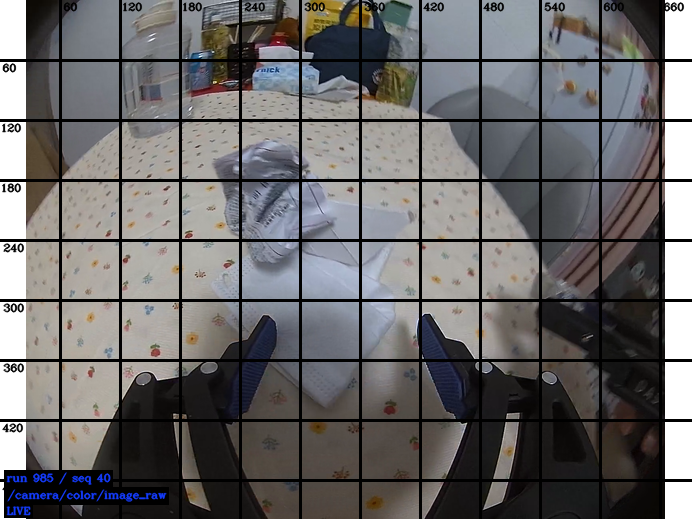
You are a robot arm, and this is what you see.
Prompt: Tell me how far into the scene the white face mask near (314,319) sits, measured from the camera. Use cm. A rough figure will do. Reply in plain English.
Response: Its depth is about 13 centimetres.

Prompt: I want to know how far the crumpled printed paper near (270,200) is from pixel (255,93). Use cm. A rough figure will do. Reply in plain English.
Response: 41 centimetres or so.

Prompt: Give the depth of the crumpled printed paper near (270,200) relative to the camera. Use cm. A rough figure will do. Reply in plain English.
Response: Close to 12 centimetres.

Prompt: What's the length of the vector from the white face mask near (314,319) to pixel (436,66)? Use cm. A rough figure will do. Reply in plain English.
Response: 105 centimetres

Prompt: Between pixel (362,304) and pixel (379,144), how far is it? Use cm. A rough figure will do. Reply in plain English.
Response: Best guess: 24 centimetres.

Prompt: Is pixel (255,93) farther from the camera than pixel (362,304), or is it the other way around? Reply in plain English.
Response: Pixel (255,93) is farther.

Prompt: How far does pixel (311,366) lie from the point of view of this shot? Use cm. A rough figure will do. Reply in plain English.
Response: Somewhere near 11 centimetres.

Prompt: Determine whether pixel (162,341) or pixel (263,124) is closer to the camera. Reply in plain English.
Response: That would be pixel (162,341).

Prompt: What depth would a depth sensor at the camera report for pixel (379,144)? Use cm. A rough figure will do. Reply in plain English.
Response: 30 centimetres from the camera.

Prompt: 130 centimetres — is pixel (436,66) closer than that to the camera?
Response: Yep.

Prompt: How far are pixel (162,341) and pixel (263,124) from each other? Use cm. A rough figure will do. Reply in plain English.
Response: Close to 30 centimetres.

